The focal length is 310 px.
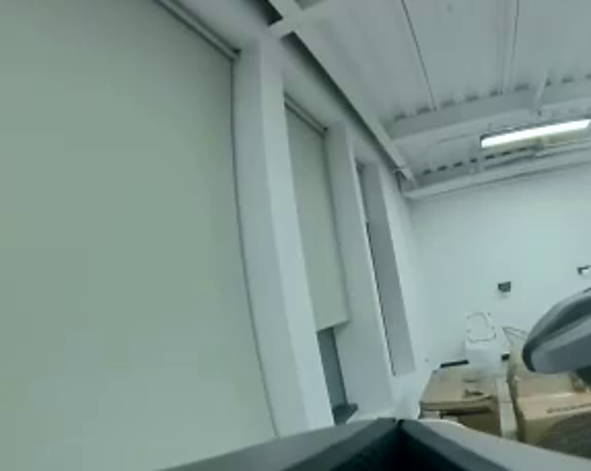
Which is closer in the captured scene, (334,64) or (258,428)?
(258,428)

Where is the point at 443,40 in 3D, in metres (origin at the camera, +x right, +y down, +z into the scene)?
(0.870, -1.320, 1.734)

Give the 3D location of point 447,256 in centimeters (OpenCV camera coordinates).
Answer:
(187.7, 23.0, 354.7)

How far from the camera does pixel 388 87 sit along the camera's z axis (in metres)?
2.23

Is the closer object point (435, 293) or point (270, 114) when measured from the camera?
point (270, 114)

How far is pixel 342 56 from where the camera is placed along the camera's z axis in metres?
1.92

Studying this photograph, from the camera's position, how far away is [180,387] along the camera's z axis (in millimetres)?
869

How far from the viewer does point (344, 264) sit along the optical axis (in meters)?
2.05

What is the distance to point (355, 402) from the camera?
187.4 cm

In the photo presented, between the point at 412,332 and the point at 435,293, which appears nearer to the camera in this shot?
the point at 412,332

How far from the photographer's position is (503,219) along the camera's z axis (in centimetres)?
326.8

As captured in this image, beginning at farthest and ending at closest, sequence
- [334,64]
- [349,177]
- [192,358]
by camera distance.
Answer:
1. [349,177]
2. [334,64]
3. [192,358]

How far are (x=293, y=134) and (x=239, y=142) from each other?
0.60 metres

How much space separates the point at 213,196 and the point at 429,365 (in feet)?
9.69

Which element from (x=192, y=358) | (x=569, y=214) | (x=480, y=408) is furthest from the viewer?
(x=569, y=214)

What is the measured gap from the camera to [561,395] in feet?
3.52

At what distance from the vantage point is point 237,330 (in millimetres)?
1144

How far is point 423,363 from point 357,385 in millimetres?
1248

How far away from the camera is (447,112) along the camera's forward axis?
8.053ft

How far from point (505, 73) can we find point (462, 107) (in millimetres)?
493

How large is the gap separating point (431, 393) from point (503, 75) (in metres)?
2.45

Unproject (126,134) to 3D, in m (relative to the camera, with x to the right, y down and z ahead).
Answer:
(-0.513, -0.303, 0.939)

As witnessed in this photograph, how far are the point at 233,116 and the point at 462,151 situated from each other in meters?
2.91
